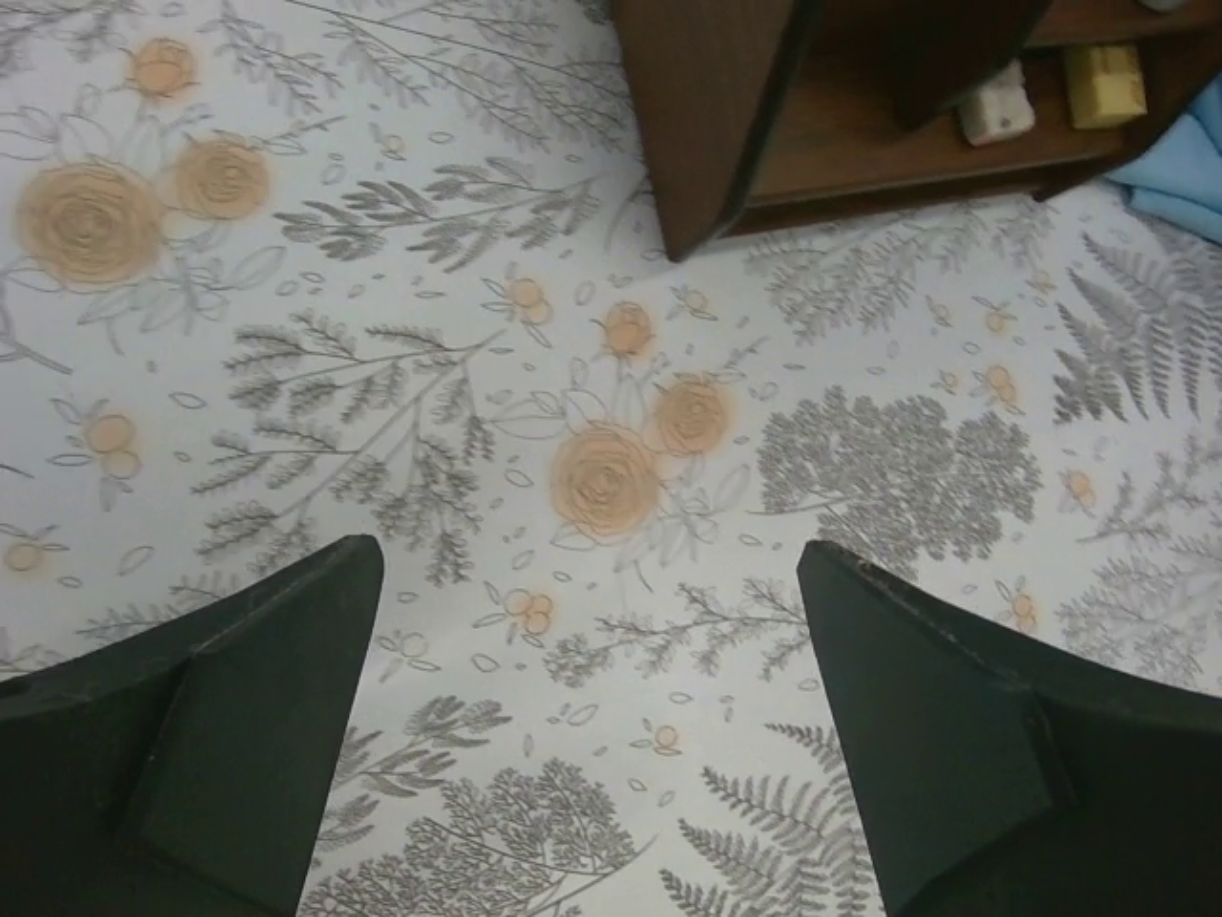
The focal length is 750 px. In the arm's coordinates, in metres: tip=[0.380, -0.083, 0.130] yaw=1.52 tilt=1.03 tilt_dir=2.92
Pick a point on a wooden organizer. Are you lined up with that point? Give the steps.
Wooden organizer: at (871, 138)
Where the gripper would land if lowered straight down: (504, 557)
Gap right in the image ≈ 0.114 m
Gap up in the image ≈ 0.141 m
Image right, in the arm's axes = (cos(yaw), sin(yaw)) = (cos(1.52), sin(1.52)) = (0.051, 0.999)
Image up, in the arm's axes = (-sin(yaw), cos(yaw)) = (-0.999, 0.051)
Move = gap right * image right + gap up * image up = 0.114 * (0.051, 0.999) + 0.141 * (-0.999, 0.051) = (-0.135, 0.121) m
Goal = tip + move = (0.380, -0.083) + (-0.135, 0.121) = (0.245, 0.038) m
Length of the move = sqrt((-0.135)^2 + 0.121^2) = 0.181 m
Lined up (within 0.02 m)? 0.181 >= 0.02, so no
